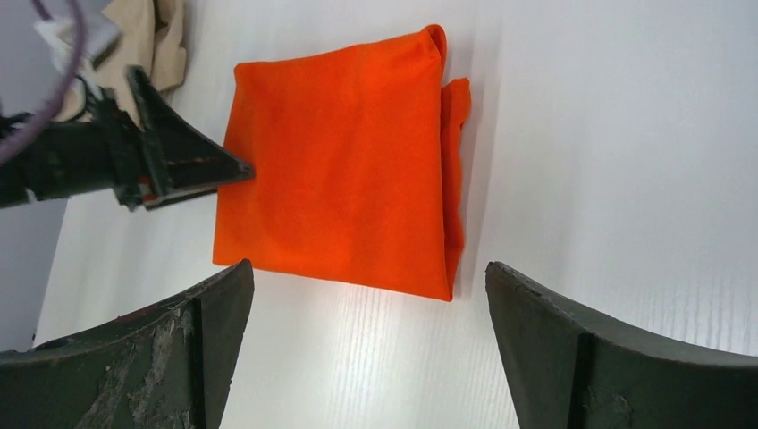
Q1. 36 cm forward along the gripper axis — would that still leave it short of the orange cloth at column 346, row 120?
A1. Nope.

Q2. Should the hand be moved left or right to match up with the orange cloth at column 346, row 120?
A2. Left.

